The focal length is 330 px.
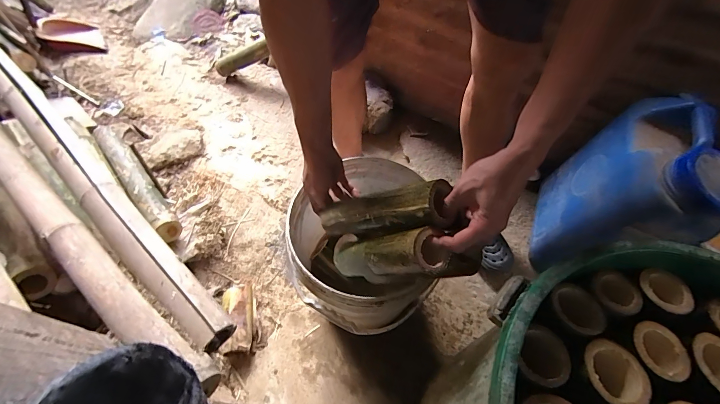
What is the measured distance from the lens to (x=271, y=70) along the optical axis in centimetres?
141.3

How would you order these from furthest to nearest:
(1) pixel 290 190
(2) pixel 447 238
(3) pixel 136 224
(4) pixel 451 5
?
(1) pixel 290 190 > (4) pixel 451 5 > (3) pixel 136 224 > (2) pixel 447 238

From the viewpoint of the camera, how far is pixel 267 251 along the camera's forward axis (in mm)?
937

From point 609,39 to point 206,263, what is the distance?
0.941 m

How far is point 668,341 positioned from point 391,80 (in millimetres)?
967

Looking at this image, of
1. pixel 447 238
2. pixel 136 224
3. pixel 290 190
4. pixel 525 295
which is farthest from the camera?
pixel 290 190

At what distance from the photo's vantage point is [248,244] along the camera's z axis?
0.937 m

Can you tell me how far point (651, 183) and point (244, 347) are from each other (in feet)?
2.929

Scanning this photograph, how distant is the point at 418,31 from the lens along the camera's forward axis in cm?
92.3

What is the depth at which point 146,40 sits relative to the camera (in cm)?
161.5

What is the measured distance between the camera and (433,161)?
108.9 cm

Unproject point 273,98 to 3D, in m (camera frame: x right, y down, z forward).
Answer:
(-0.342, -0.413, 1.316)

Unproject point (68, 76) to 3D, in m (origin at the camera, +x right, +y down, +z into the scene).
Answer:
(-1.149, -0.496, 1.303)

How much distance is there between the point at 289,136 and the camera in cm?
120.4

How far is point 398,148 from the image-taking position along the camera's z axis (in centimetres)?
112.7

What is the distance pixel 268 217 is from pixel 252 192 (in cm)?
11.1

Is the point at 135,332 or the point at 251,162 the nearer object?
the point at 135,332

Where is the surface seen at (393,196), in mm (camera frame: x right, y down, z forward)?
(46, -7, 455)

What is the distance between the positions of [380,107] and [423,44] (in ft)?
0.734

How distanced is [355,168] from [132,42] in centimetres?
159.0

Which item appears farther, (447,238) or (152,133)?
(152,133)

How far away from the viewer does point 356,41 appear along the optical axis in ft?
1.920

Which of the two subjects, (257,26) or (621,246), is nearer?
(621,246)
